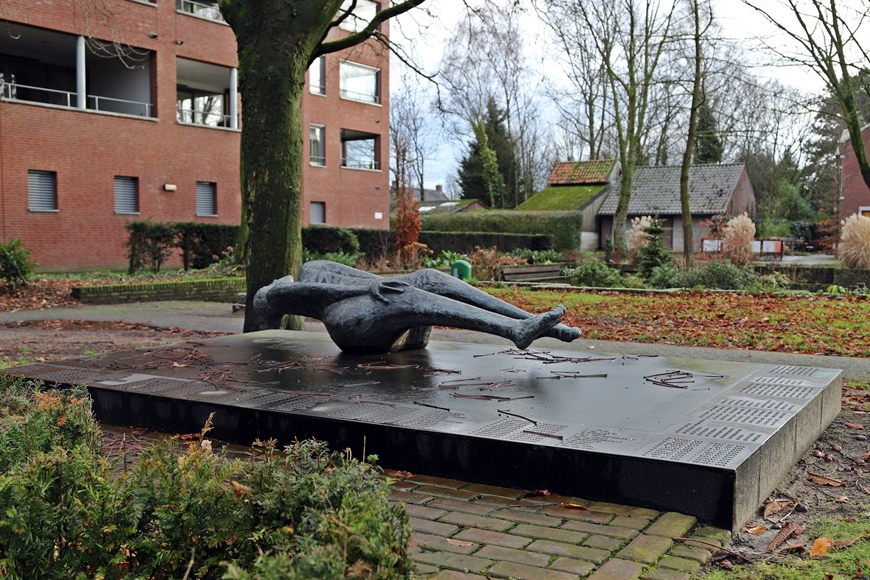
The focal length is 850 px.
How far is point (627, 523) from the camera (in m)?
3.916
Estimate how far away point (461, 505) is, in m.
4.188
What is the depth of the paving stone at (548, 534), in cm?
375.8
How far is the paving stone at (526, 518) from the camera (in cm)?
400.0
